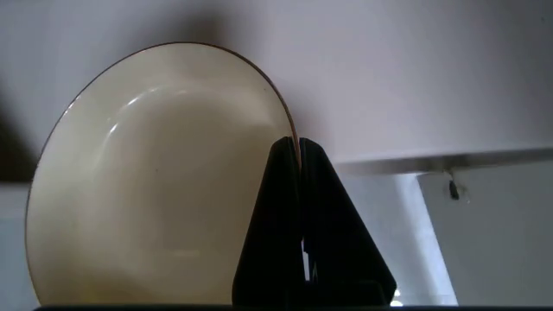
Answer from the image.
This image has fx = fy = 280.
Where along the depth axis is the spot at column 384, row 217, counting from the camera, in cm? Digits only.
58.1
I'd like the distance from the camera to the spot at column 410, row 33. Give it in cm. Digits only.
22.3
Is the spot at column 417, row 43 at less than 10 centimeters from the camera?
nope
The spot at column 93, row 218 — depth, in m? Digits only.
0.147
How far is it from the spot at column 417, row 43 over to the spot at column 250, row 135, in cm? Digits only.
16.4
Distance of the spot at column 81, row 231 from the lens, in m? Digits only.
0.143
